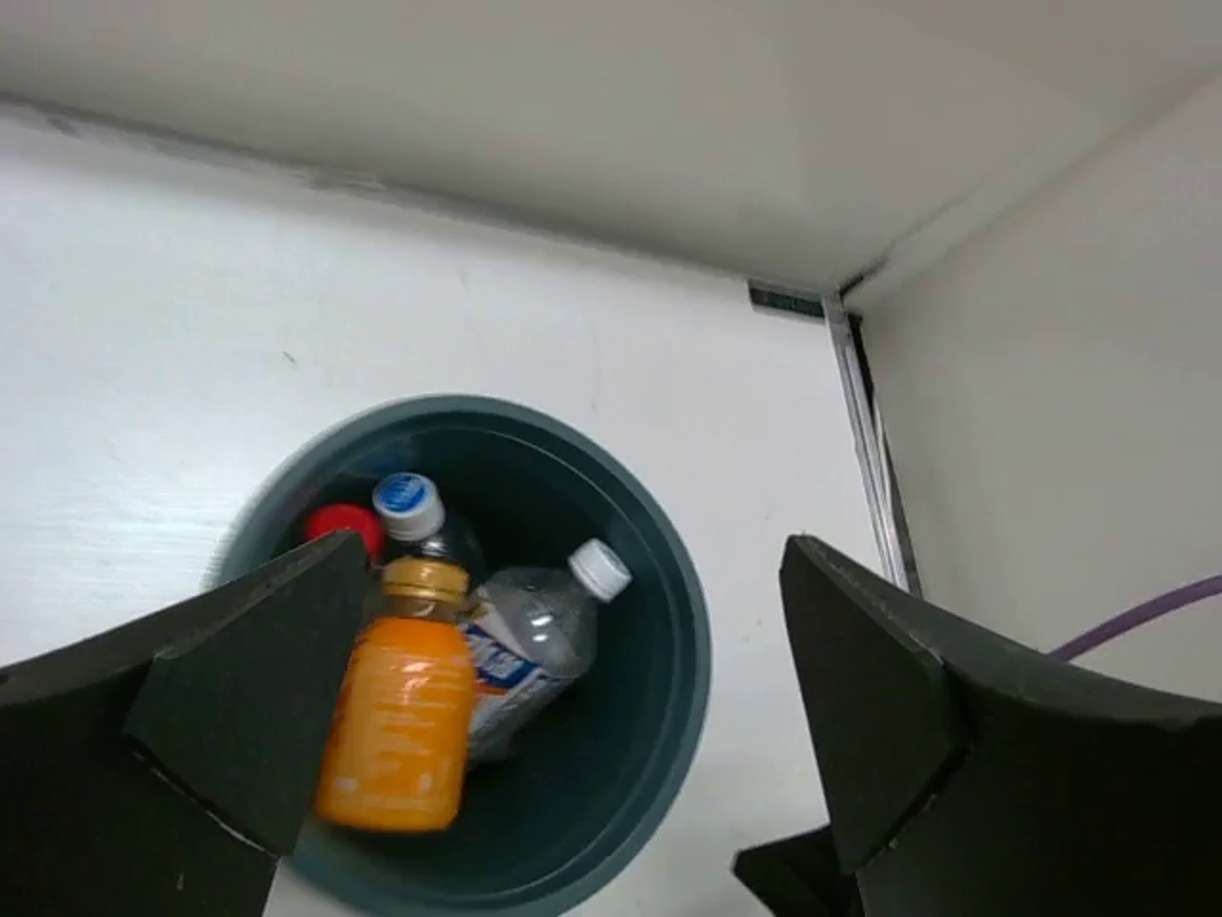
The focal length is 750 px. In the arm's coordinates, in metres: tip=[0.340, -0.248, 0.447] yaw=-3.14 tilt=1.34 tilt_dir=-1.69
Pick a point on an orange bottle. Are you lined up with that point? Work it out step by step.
Orange bottle: pixel (396, 749)
Going straight down, the gripper lands at: (285, 722)
Offset right in the image ≈ 0.023 m
Offset up in the image ≈ -0.026 m
Image right, in the arm's axes = (cos(yaw), sin(yaw)) = (cos(-3.14), sin(-3.14)) = (-1.000, -0.002)
Image up, in the arm's axes = (-sin(yaw), cos(yaw)) = (0.002, -1.000)
Move = offset right × image right + offset up × image up = 0.023 × (-1.000, -0.002) + (-0.026) × (0.002, -1.000) = (-0.023, 0.026) m
New position = tip + move = (0.340, -0.248) + (-0.023, 0.026) = (0.317, -0.222) m
Distance to move = √((-0.023)² + 0.026²) = 0.035 m
Lined up (within 0.02 m)? 0.035 ≥ 0.02, so no
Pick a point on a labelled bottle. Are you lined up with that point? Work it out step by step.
Labelled bottle: pixel (531, 629)
Going straight down, the gripper lands at: (285, 722)
Offset right in the image ≈ 0.087 m
Offset up in the image ≈ 0.035 m
Image right, in the arm's axes = (cos(yaw), sin(yaw)) = (cos(-3.14), sin(-3.14)) = (-1.000, -0.002)
Image up, in the arm's axes = (-sin(yaw), cos(yaw)) = (0.002, -1.000)
Move = offset right × image right + offset up × image up = 0.087 × (-1.000, -0.002) + 0.035 × (0.002, -1.000) = (-0.087, -0.035) m
New position = tip + move = (0.340, -0.248) + (-0.087, -0.035) = (0.253, -0.283) m
Distance to move = √((-0.087)² + (-0.035)²) = 0.094 m
Lined up (within 0.02 m)? 0.094 ≥ 0.02, so no
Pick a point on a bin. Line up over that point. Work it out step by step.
Bin: pixel (554, 820)
Going straight down, the gripper lands at: (285, 722)
Offset right in the image ≈ 0.118 m
Offset up in the image ≈ -0.055 m
Image right, in the arm's axes = (cos(yaw), sin(yaw)) = (cos(-3.14), sin(-3.14)) = (-1.000, -0.002)
Image up, in the arm's axes = (-sin(yaw), cos(yaw)) = (0.002, -1.000)
Move = offset right × image right + offset up × image up = 0.118 × (-1.000, -0.002) + (-0.055) × (0.002, -1.000) = (-0.118, 0.055) m
New position = tip + move = (0.340, -0.248) + (-0.118, 0.055) = (0.222, -0.193) m
Distance to move = √((-0.118)² + 0.055²) = 0.130 m
Lined up before moving (within 0.02 m)? 0.130 ≥ 0.02, so no
